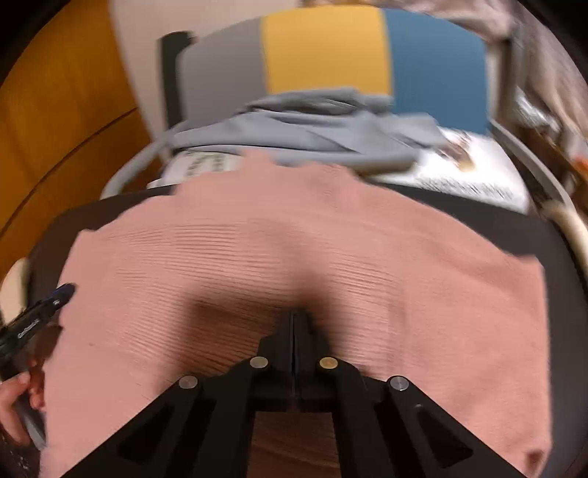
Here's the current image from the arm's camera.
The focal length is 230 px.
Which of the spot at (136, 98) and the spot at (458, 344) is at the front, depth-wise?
the spot at (458, 344)
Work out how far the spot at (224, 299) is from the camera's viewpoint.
about 12.6 centimeters
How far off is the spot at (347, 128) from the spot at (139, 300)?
about 54.9 centimeters
